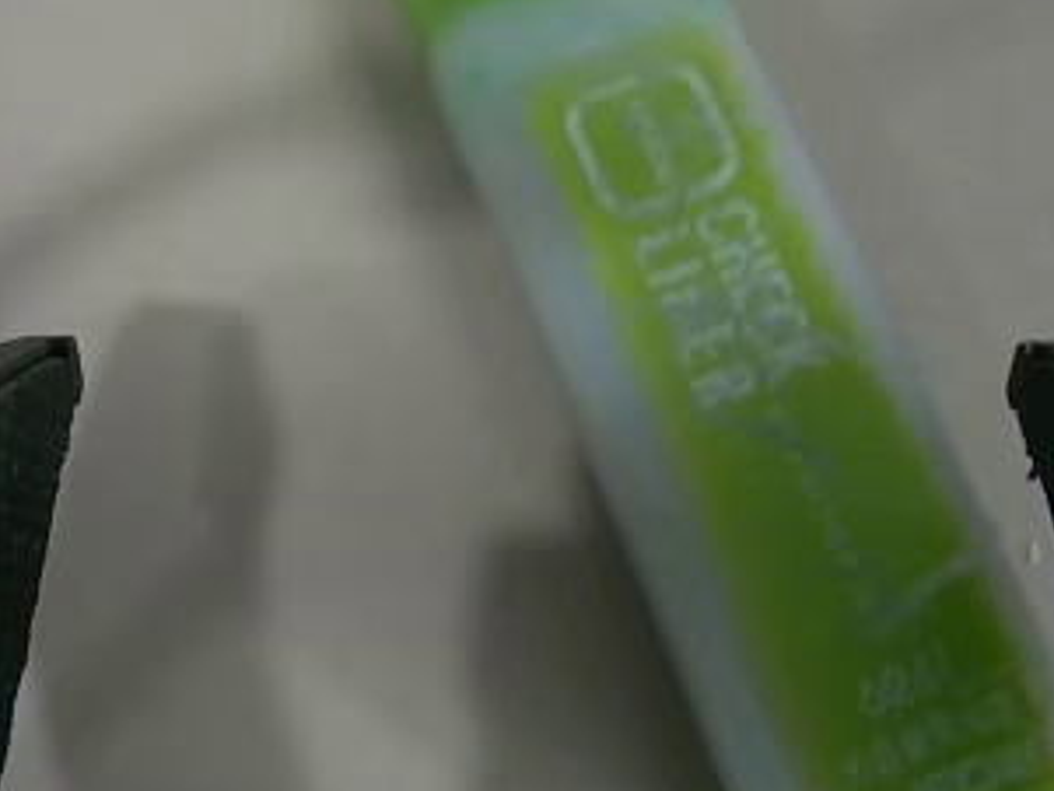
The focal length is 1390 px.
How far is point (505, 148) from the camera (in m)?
0.107
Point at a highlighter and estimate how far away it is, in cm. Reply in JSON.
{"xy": [730, 446], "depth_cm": 9.8}
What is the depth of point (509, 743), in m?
0.107
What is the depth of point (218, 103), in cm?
12.4
